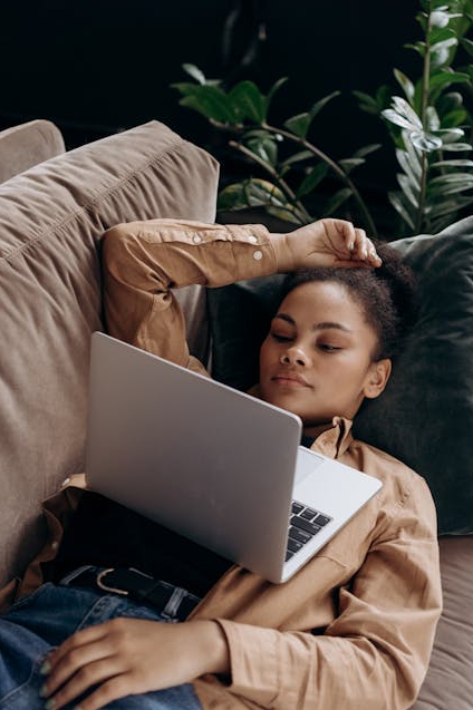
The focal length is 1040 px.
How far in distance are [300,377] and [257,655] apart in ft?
1.43

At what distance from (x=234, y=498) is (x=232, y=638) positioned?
155mm

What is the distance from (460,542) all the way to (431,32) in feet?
3.07

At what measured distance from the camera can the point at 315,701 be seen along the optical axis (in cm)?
116

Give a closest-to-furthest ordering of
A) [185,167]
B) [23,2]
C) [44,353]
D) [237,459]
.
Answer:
[237,459] < [44,353] < [185,167] < [23,2]

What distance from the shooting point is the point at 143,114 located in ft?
11.4

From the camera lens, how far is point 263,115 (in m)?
2.12

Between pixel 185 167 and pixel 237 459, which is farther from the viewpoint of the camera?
pixel 185 167

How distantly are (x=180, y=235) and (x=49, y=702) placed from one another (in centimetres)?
71

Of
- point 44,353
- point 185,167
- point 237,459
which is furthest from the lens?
point 185,167

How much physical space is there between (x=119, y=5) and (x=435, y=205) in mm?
1715

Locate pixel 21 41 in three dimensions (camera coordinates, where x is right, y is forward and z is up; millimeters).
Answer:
(-740, 3569, 1081)

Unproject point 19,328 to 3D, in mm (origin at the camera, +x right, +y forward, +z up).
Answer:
(-285, 1360, 35)

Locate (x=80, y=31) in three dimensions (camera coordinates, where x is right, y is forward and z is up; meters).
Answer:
(-0.52, 3.46, 1.08)

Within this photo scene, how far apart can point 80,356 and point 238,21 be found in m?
1.94

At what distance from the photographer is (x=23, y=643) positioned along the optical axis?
1.21 metres

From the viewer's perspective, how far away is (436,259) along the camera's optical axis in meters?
1.60

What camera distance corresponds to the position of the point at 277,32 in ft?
10.3

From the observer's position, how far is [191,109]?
3.34m

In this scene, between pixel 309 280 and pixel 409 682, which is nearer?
pixel 409 682

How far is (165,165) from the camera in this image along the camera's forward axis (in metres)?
1.66

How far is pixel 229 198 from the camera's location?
2152mm
